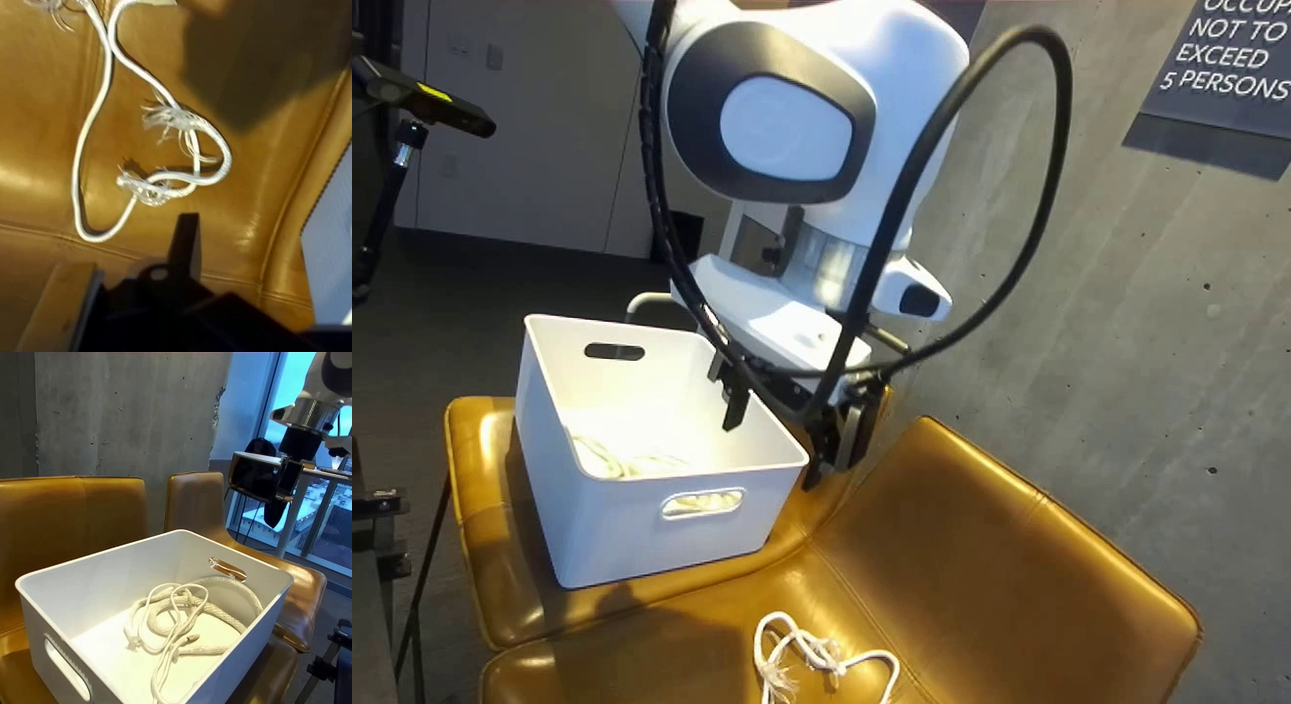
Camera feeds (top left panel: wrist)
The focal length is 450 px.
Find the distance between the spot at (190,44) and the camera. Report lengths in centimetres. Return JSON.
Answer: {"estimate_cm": 39.6}
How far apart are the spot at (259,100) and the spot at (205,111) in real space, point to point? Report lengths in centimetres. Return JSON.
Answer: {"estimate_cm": 5.1}
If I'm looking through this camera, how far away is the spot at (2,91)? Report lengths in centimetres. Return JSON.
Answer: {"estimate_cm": 43.4}
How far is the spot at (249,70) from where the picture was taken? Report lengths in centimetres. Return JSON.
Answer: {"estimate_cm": 39.5}
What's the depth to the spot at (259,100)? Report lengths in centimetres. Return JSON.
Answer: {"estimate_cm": 40.4}
